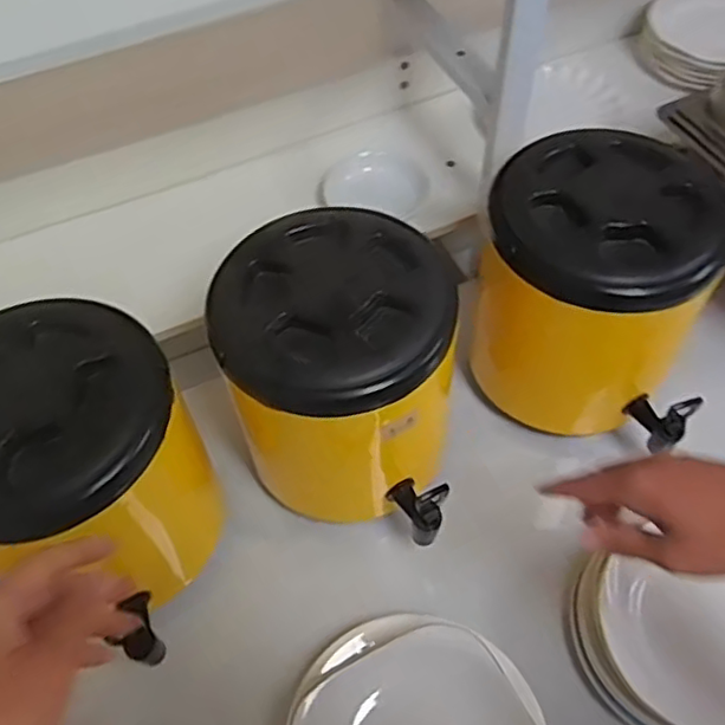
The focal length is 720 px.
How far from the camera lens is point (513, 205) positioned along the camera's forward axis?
2.199ft

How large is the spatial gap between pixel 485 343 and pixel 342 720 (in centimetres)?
42.3

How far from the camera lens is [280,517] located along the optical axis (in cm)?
80.7

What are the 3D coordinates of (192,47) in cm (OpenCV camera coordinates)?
(-28.1, -51.8, 116.8)

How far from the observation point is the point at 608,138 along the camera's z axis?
2.403ft

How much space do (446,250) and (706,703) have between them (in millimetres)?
762

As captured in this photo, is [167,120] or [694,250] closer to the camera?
[694,250]

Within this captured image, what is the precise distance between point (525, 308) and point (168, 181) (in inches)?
27.19

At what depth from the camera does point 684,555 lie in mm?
425

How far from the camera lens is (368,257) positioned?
640 millimetres

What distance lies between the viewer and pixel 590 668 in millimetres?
693

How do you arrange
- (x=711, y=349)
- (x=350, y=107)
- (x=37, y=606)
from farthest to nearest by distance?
(x=350, y=107) → (x=711, y=349) → (x=37, y=606)

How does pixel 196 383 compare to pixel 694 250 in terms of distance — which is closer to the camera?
pixel 694 250

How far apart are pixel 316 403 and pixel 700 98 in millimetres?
615

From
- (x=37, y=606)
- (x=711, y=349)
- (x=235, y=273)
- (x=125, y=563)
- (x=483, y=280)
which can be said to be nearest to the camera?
(x=37, y=606)

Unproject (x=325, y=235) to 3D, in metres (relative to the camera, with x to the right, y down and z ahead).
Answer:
(-0.033, -0.114, 0.646)

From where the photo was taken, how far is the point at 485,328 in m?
0.836

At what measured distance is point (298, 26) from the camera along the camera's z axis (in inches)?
44.12

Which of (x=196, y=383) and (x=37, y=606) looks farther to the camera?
(x=196, y=383)

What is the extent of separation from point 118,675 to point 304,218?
47.2cm

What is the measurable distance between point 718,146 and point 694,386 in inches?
13.77

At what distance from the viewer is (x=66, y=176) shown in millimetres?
1200

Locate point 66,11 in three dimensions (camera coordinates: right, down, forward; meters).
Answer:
(-0.345, -0.410, 0.822)
